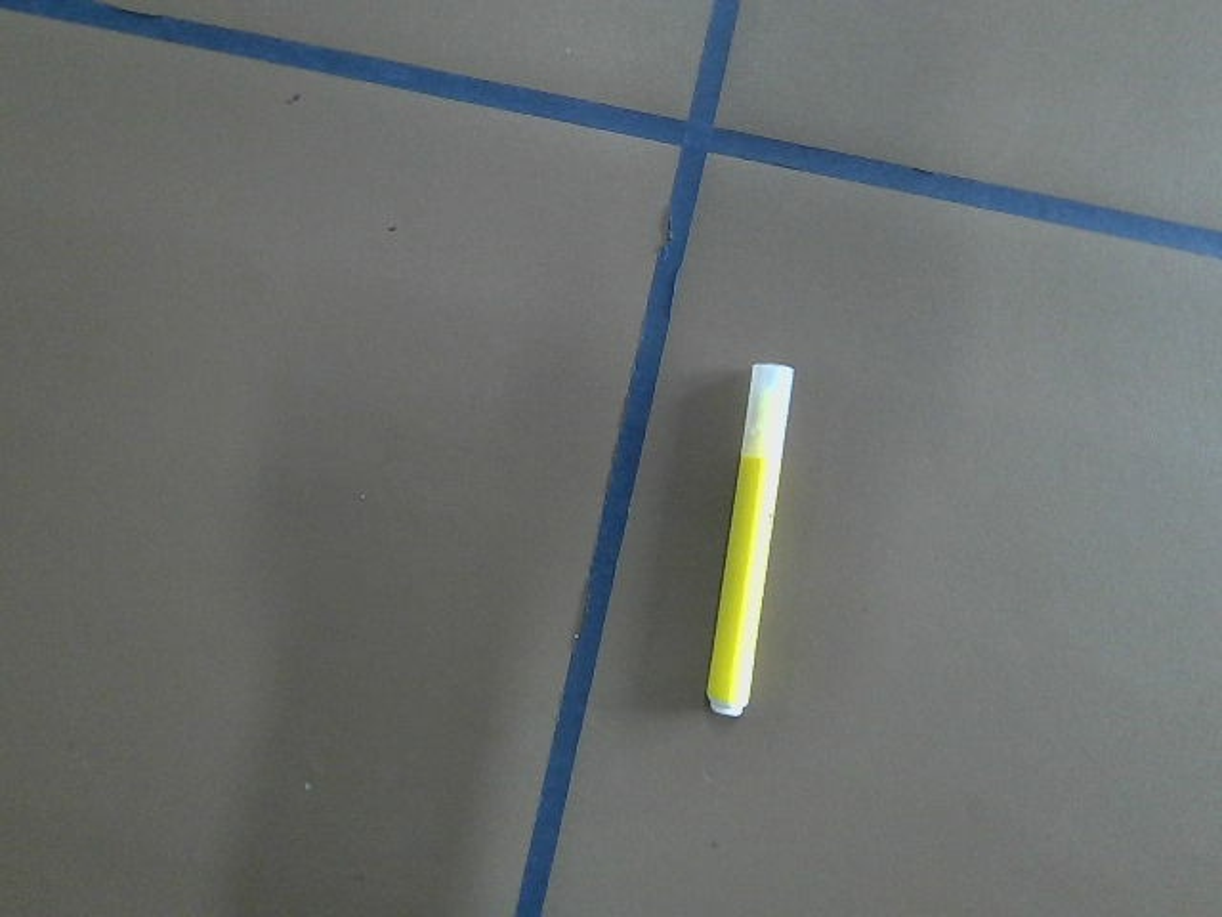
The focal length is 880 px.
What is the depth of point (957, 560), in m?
0.34
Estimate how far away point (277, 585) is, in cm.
34.4
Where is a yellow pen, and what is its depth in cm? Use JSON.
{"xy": [736, 635], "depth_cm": 32.9}
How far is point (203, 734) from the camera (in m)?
0.34
